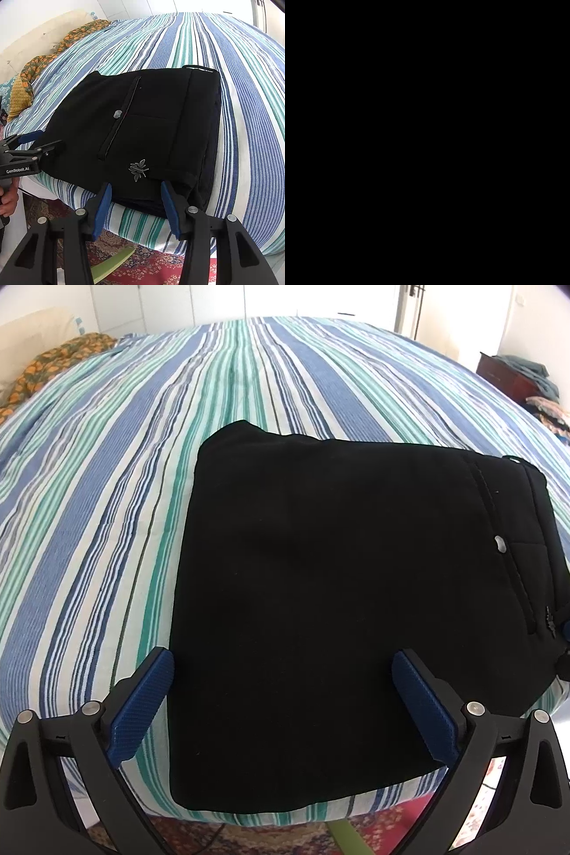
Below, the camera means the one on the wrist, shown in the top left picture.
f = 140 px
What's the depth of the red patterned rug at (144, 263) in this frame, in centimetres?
38.6
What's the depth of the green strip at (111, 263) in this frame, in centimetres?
27.5
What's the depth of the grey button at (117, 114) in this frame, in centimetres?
15.4
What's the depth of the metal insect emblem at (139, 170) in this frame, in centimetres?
11.9
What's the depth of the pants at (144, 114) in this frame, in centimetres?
14.5
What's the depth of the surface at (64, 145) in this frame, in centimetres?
16.0
